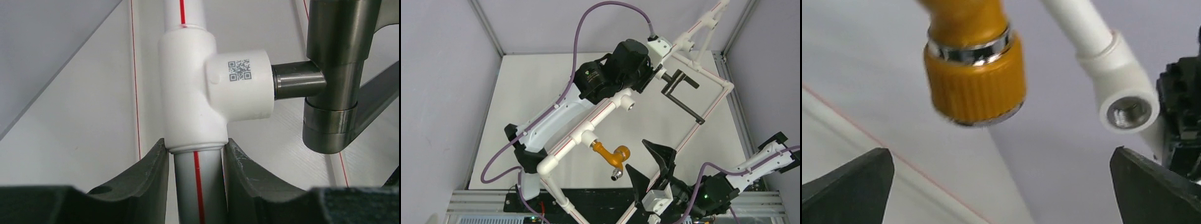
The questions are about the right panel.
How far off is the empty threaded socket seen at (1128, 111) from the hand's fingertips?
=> That's about 0.139 metres.
